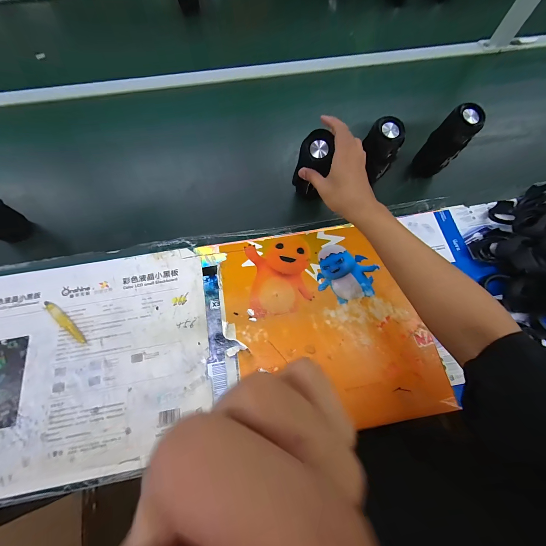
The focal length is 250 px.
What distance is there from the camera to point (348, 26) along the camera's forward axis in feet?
3.369

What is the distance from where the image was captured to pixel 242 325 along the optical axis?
468 mm

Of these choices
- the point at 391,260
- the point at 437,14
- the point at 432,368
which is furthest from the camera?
the point at 437,14

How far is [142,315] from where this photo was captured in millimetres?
475

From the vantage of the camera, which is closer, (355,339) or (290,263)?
(355,339)

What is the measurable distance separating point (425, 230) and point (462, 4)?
103.7cm

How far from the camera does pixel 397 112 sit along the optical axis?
1.030 meters

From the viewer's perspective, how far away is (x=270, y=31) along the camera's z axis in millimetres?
1026

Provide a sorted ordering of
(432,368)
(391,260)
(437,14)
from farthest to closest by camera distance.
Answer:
(437,14)
(432,368)
(391,260)

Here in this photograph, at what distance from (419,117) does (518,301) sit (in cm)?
86.9

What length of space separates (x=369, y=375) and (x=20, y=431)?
1.917 feet

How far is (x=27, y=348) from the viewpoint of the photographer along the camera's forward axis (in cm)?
45.3

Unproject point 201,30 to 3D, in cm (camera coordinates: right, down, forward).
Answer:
(-26.9, -90.9, 94.2)

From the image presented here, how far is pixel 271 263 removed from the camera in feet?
1.671

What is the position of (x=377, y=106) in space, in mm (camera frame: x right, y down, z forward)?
(436, -694, 1049)

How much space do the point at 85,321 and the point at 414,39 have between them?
1527 millimetres

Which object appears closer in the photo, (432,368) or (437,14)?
(432,368)

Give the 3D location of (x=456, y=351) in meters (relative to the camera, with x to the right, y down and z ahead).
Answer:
(0.253, 0.108, 0.347)

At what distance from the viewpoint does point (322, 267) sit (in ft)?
1.670

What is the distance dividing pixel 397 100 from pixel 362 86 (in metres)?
0.152

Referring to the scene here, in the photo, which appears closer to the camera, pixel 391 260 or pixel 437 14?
pixel 391 260

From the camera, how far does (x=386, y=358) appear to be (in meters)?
0.448

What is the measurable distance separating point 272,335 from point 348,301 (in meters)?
0.161
